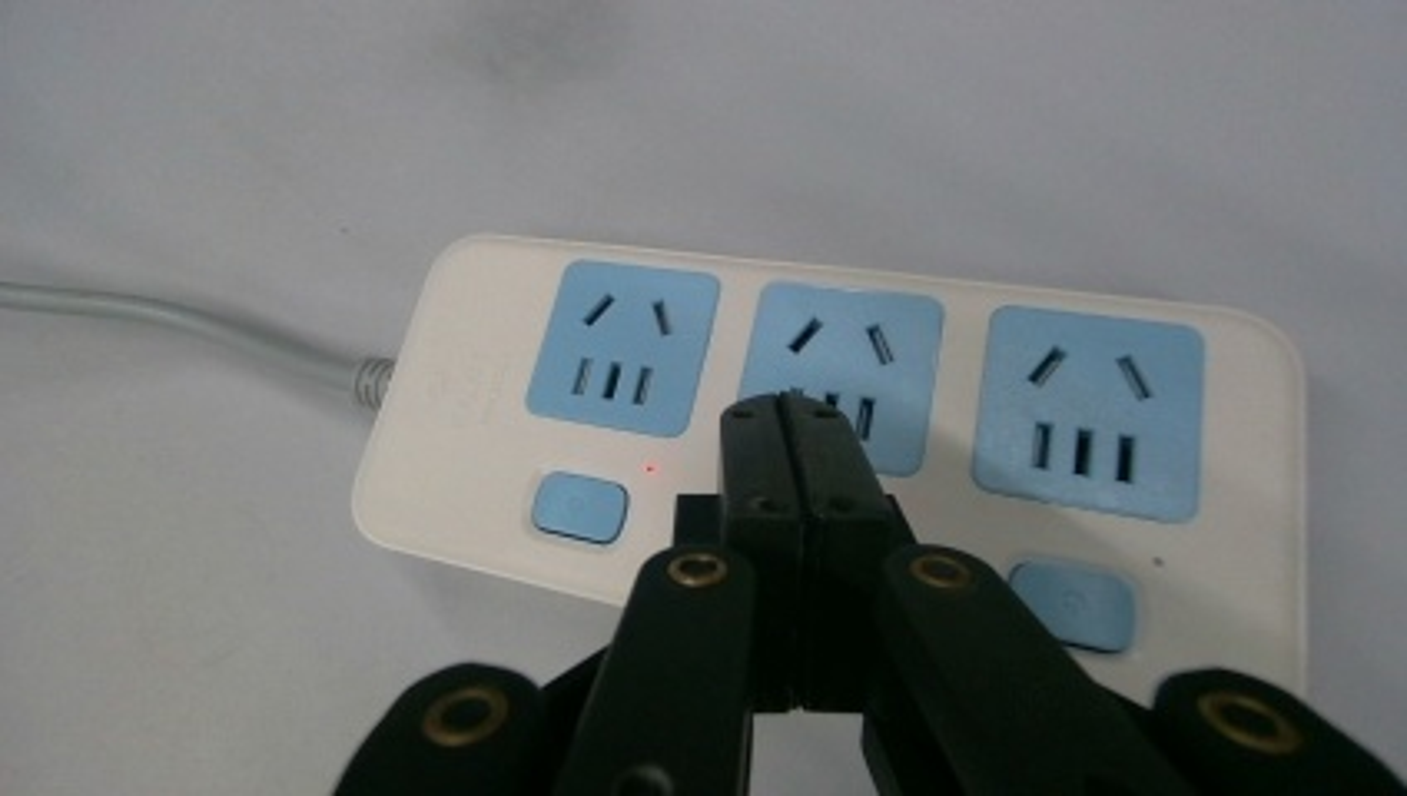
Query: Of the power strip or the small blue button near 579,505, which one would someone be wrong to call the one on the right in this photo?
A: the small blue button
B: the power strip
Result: A
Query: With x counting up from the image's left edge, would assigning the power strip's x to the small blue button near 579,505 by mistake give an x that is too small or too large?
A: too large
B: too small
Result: A
